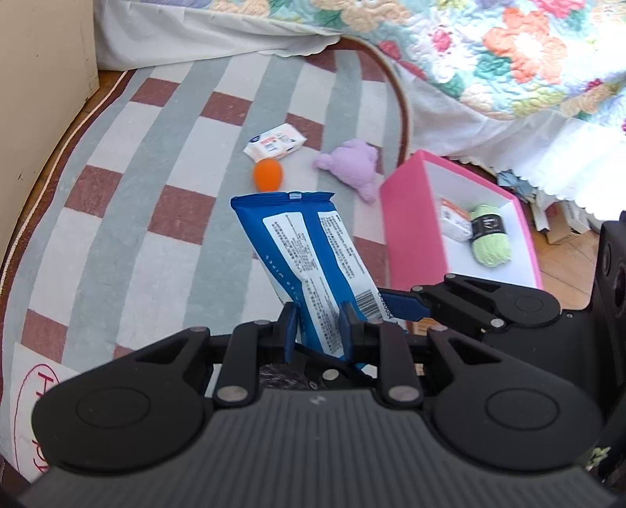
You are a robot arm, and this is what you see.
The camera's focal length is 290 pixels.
Let me know the depth of the spot at pixel column 338, row 247. (Unit: inches) The spot at pixel column 338, row 247 sits 7.2 inches from the camera.
Determine whether the spot at pixel column 172, row 199 or the spot at pixel column 288, row 317 is closer to the camera. Out of the spot at pixel column 172, row 199 and the spot at pixel column 288, row 317, closest to the camera is the spot at pixel column 288, row 317.
Figure out whether the spot at pixel column 312, row 224 or the spot at pixel column 478, row 267 is nearer the camera. Checking the spot at pixel column 478, row 267 against the spot at pixel column 312, row 224, the one with less depth is the spot at pixel column 312, row 224.
